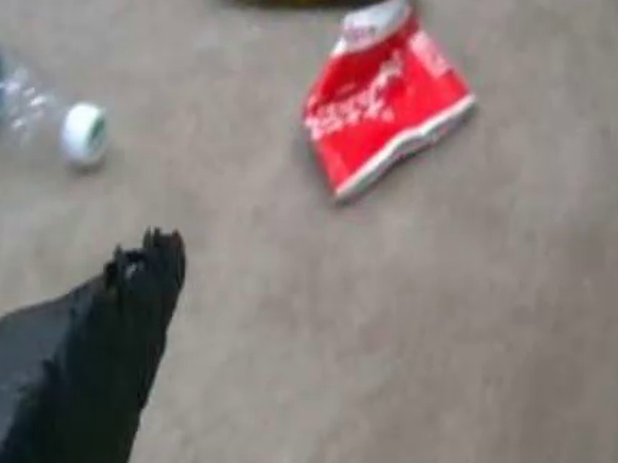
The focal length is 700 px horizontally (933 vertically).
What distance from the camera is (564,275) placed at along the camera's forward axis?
0.47 m

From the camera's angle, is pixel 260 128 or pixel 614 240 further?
pixel 260 128

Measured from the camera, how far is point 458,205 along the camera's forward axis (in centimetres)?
51.9

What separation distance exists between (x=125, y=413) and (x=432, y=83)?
0.51 m

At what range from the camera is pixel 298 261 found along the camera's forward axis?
48.3 cm

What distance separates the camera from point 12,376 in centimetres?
8.6

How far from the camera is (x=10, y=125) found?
562mm

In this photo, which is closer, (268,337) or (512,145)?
(268,337)

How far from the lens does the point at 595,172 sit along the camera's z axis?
54.7cm

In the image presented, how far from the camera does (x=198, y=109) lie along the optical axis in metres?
0.60

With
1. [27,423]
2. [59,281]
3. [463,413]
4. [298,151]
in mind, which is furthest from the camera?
[298,151]

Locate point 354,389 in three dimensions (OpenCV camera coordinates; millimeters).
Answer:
(28, 71, 414)

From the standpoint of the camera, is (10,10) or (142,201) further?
(10,10)

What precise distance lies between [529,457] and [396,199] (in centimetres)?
19.5

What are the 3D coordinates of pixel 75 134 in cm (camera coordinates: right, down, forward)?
(-16.3, -5.1, 52.8)

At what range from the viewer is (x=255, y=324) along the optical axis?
447 mm

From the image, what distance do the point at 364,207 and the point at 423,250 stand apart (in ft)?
0.18

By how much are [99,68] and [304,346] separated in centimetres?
31.5

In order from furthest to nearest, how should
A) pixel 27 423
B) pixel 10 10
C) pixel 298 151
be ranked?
pixel 10 10 → pixel 298 151 → pixel 27 423

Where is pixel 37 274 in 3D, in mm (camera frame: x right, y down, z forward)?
(-171, 21, 478)

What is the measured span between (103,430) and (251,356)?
0.34 meters

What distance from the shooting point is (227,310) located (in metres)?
0.46
